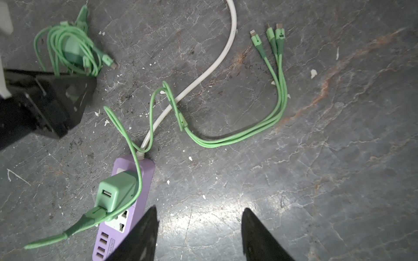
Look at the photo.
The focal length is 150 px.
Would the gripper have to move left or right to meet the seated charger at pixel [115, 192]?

left

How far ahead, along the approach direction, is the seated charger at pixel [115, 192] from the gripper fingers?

0.053 m

